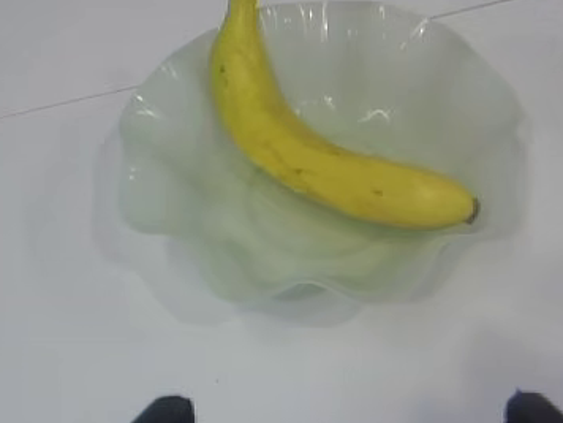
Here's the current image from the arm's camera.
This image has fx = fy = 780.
Between the banana near column 302, row 152 and the plate near column 166, row 176, the distance is 7.6cm.
The depth of the point at column 411, row 400 is 37.5cm.
The depth of the plate near column 166, row 176 is 43.6cm.
From the lens, the point at column 187, row 217 is about 42.8cm away.
